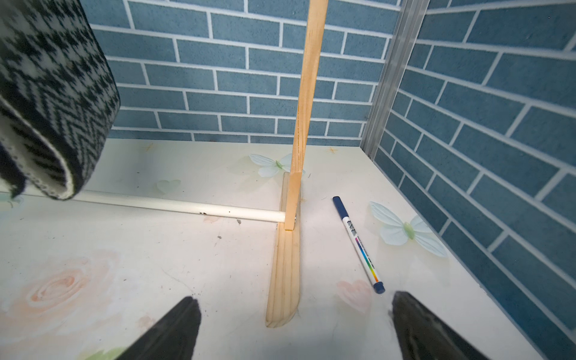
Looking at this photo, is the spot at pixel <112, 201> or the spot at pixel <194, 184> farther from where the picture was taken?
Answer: spot at pixel <194, 184>
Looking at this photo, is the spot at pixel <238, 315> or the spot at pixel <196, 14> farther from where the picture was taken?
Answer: spot at pixel <196, 14>
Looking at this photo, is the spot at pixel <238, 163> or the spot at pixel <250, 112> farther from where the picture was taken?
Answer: spot at pixel <250, 112>
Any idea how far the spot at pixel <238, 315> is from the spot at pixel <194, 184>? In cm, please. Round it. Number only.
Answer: 21
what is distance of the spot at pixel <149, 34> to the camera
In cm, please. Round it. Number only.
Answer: 35
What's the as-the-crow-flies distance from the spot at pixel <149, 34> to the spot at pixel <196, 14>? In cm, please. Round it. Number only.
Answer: 9
